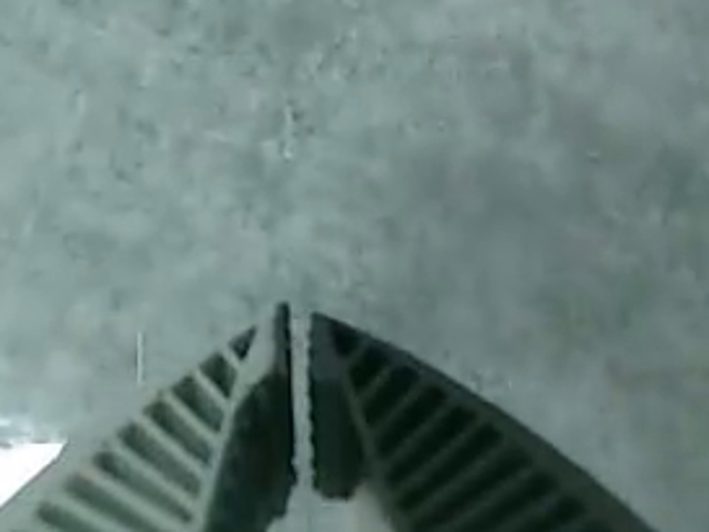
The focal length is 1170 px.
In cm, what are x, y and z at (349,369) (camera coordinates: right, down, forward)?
(-0.1, 1.0, 12.1)

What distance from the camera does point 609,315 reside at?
17.5cm

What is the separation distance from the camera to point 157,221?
170 millimetres

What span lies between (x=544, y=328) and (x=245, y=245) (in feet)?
0.15

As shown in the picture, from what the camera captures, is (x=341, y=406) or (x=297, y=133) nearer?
(x=341, y=406)

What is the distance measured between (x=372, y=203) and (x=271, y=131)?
0.060 feet

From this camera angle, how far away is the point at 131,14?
168 millimetres

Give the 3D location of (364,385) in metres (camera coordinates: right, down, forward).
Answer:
(0.001, 0.012, 0.120)

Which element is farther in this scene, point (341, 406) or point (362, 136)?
point (362, 136)

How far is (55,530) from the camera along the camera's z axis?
9.6cm

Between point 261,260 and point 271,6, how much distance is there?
0.122 ft

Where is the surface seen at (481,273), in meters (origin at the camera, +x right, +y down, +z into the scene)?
(0.019, 0.001, 0.173)

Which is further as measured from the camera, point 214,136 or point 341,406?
point 214,136

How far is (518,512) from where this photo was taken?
0.10m

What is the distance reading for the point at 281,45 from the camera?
0.555 feet

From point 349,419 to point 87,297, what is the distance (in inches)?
2.66

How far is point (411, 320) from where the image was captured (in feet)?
0.57

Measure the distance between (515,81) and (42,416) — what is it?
0.08 meters

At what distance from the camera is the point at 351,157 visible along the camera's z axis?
171 millimetres

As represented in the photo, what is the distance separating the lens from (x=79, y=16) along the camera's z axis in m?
0.17
